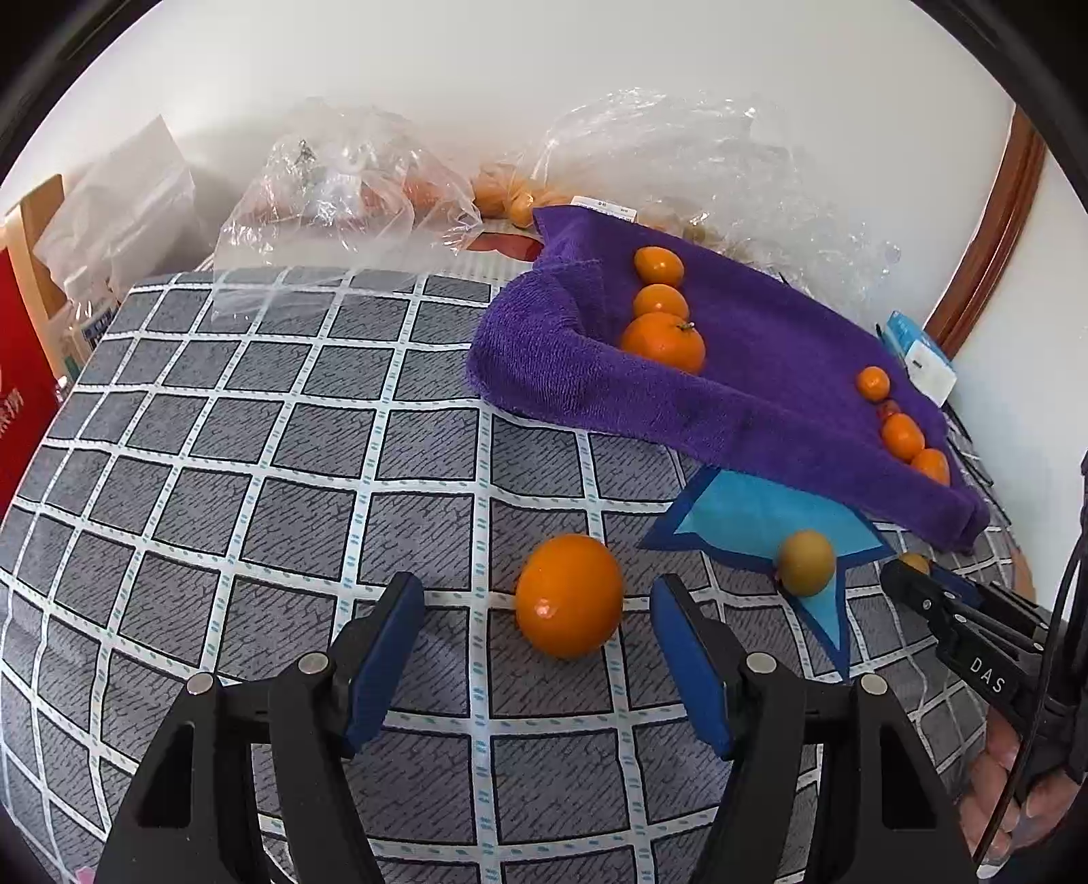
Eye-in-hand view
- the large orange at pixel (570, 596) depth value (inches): 4
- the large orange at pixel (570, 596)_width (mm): 30
